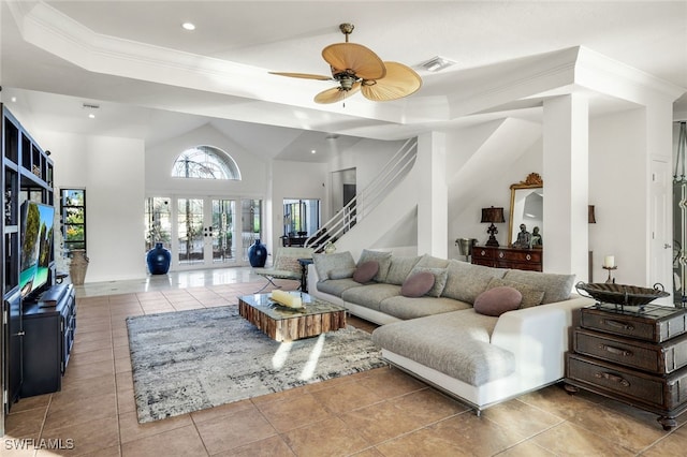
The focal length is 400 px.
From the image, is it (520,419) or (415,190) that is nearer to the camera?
(520,419)

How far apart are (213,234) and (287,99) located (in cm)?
683

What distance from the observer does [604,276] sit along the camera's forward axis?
17.4ft

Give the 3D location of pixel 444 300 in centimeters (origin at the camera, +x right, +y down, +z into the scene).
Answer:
(105, 75, 418)

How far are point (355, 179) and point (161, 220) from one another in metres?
5.10

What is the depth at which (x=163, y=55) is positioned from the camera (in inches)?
157

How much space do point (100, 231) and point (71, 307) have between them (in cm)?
498

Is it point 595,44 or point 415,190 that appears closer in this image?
point 595,44

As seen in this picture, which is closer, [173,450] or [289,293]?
[173,450]

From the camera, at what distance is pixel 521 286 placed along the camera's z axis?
141 inches

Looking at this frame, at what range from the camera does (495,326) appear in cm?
297

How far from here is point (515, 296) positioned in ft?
11.3

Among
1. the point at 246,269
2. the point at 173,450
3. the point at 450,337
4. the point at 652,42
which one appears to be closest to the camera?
the point at 173,450

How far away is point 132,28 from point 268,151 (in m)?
7.14

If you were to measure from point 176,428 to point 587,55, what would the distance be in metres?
4.86

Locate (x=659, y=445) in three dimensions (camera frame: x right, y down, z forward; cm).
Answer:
(181, 125, 231)

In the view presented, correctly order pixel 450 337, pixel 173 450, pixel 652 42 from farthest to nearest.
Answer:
pixel 652 42, pixel 450 337, pixel 173 450

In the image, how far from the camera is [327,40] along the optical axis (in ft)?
12.3

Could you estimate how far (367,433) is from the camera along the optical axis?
8.05 feet

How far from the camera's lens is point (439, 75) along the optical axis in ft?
15.5

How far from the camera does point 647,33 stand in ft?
11.9

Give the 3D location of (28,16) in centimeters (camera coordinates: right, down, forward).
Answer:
(-242, -163, 309)

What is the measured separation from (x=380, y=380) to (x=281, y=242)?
798cm
